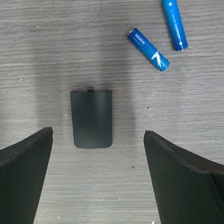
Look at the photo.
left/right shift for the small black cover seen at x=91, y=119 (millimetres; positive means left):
+6
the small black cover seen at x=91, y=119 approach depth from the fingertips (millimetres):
23
